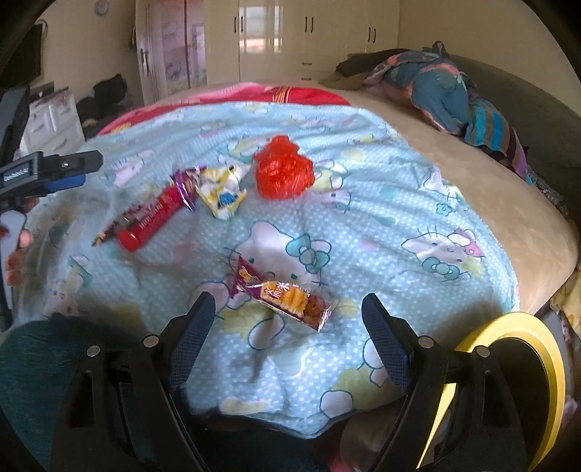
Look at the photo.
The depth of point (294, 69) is 207 centimeters.
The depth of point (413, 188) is 28 centimeters.
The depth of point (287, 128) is 43 centimeters.
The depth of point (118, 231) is 17 centimeters.
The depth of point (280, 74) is 211 centimeters.
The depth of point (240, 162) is 32 centimeters.
